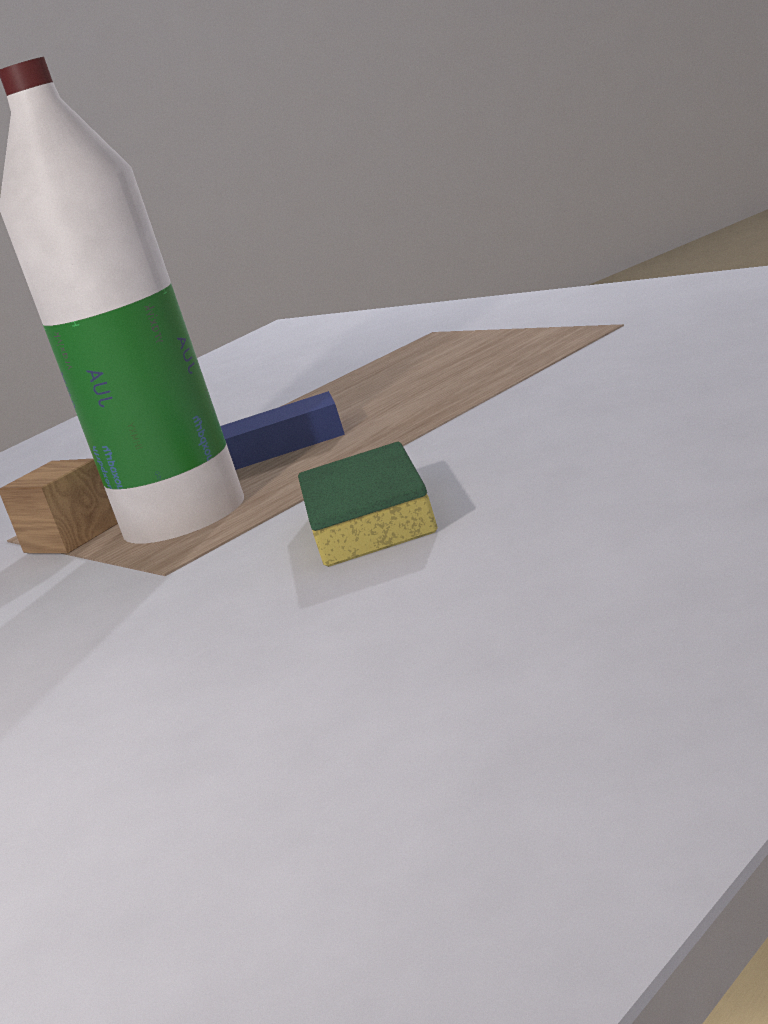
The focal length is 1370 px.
> Can you see whether the sponge located at x=366, y=503 or the block located at x=58, y=506 is farther from the camera?
the block
> depth from camera for the bottle located at x=111, y=317
In cm, please.
86.2cm
> How far is the point at x=505, y=271 from where the picture was taken, in cm?
421.1cm
> Depth difference? the point at x=120, y=473 vs. the point at x=548, y=501. In cm, please.
12.5cm
> Estimate the camera's range to the point at x=178, y=482. In cm, please.
90.0cm
> Taking the point at x=489, y=792 as the closer one, how much farther is the point at x=53, y=224, in cm?
33.4cm
> What's the z-distance of the point at x=24, y=262 from the camera, in cm?
86.7cm
